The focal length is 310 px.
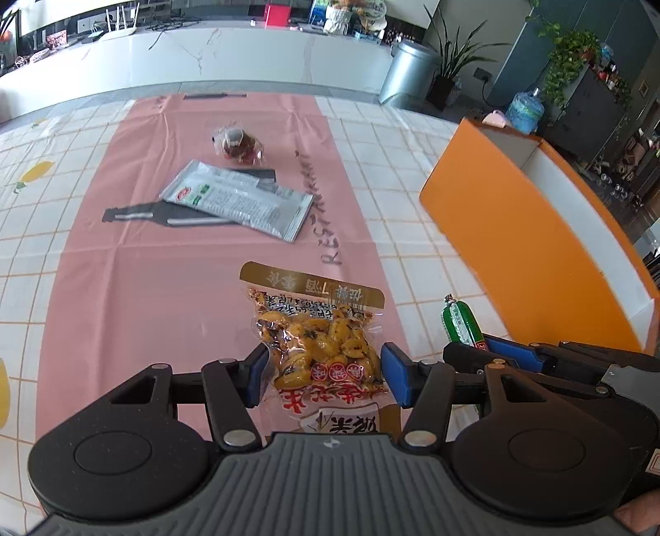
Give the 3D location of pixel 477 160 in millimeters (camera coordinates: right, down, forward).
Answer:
(142, -112, 258)

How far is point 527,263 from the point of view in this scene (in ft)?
0.780

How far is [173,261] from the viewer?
0.738 ft

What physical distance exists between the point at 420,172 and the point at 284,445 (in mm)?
396

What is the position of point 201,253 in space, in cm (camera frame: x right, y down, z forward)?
(-10.4, -1.9, 23.6)

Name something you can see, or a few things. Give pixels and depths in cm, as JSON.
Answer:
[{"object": "silver-grey packet", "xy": [239, 197], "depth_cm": 26.8}, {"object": "white counter", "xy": [206, 54], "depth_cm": 113.5}, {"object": "pink mat", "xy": [144, 288], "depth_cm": 20.6}, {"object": "metal bin", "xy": [407, 69], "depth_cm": 128.8}]

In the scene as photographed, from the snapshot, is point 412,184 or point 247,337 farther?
point 412,184

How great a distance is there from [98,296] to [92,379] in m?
0.067

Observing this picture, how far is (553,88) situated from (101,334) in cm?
296.6

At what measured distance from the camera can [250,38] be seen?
1138 mm

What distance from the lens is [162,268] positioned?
21.9cm

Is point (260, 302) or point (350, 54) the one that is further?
point (350, 54)

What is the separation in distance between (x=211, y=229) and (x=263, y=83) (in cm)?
146.9

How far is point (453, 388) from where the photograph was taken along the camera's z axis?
0.083m

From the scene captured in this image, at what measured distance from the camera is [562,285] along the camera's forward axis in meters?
0.208

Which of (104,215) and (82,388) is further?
(104,215)

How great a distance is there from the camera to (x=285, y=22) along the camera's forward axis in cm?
119.3

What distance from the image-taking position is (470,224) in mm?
288
